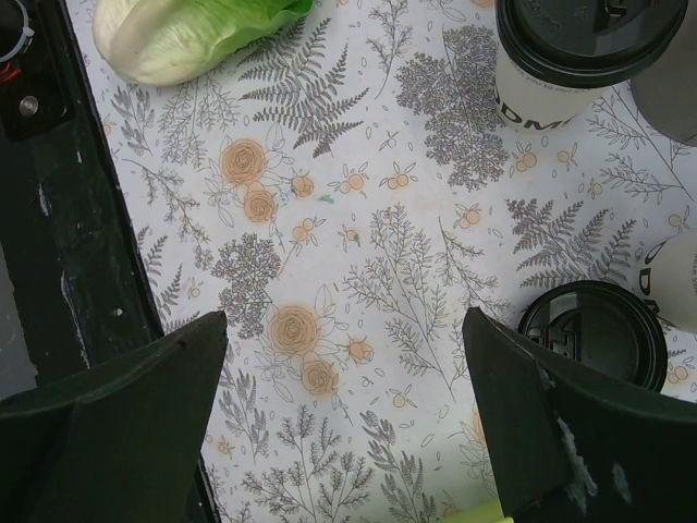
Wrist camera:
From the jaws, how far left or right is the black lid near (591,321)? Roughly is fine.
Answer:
166mm to the right
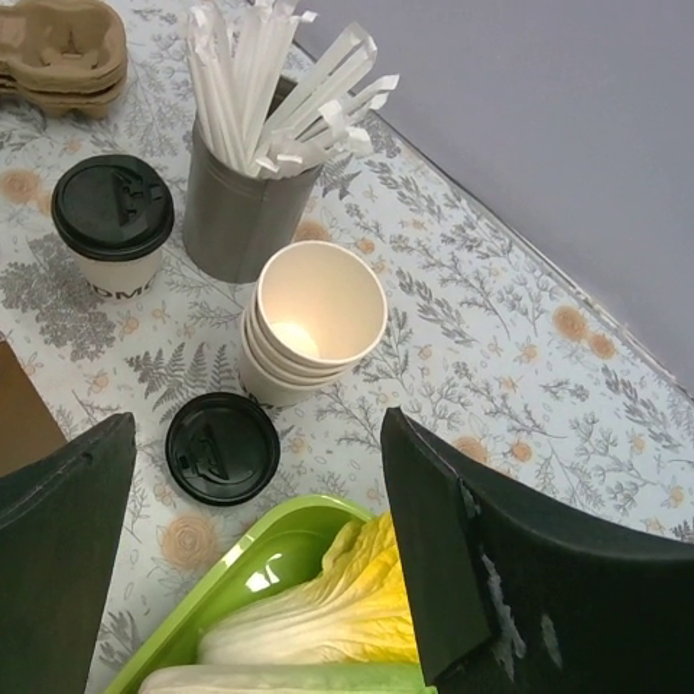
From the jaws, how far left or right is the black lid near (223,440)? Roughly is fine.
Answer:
33mm to the left
